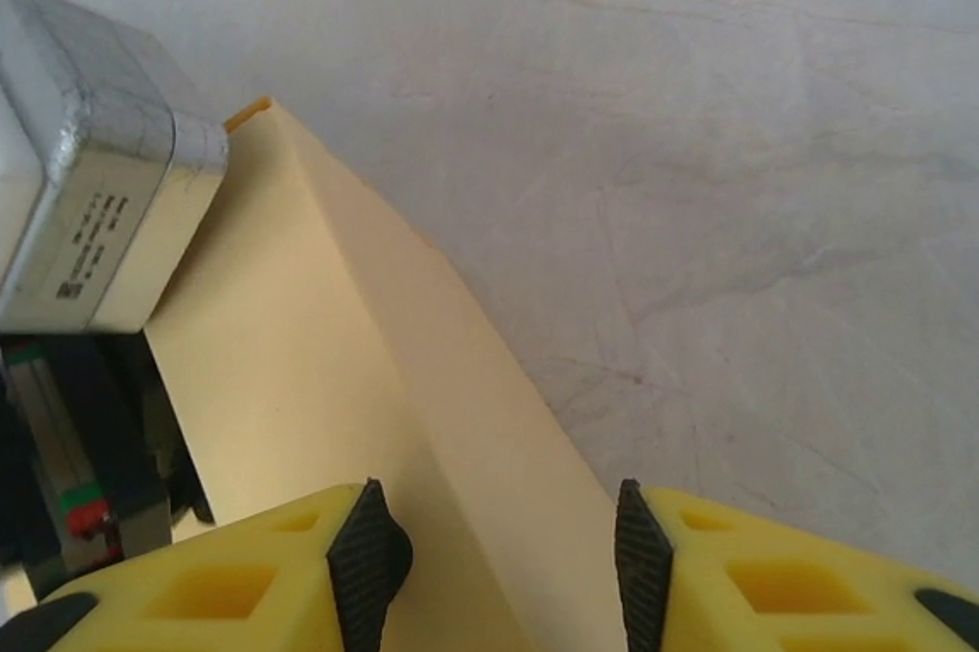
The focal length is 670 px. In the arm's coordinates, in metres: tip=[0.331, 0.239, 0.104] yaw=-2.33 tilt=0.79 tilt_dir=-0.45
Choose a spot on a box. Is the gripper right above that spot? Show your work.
Box: at (345, 354)
Where the gripper would land: (545, 510)
Offset right in the picture ≈ -0.028 m
Offset up in the picture ≈ 0.026 m
Picture right, in the arm's axes = (cos(yaw), sin(yaw)) = (cos(-2.33), sin(-2.33)) = (-0.688, -0.725)
Picture up, in the arm's axes = (-sin(yaw), cos(yaw)) = (0.725, -0.688)
Move = offset right × picture right + offset up × picture up = -0.028 × (-0.688, -0.725) + 0.026 × (0.725, -0.688) = (0.038, 0.002) m
New position = tip + move = (0.331, 0.239) + (0.038, 0.002) = (0.369, 0.241) m
Length of the move = √(0.038² + 0.002²) = 0.038 m
Lined up (within 0.02 m)? 0.038 ≥ 0.02, so no
